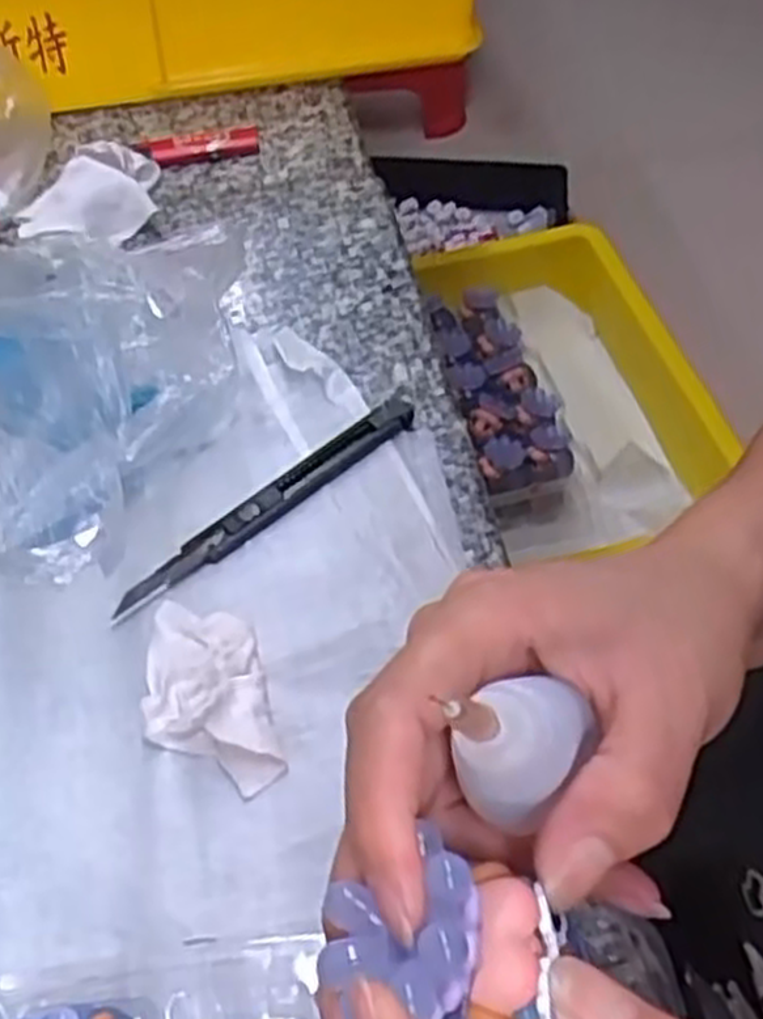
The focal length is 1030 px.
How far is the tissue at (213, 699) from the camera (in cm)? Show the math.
Opposite edges: (197, 614), (243, 799)
Physical size across the line of sight ≈ 7.2 cm
Apparent size = sqrt((243 - 197)^2 + (799 - 614)^2) = 191 px
Distance = focal length * physical size / apparent size = 1030 * 7.2 / 191 = 38.8 cm
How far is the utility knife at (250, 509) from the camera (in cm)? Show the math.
Opposite edges: (115, 611), (413, 405)
Physical size across the line of sight ≈ 15.7 cm
Apparent size = sqrt((413 - 115)^2 + (611 - 405)^2) = 362 px
Distance = focal length * physical size / apparent size = 1030 * 15.7 / 362 = 44.7 cm
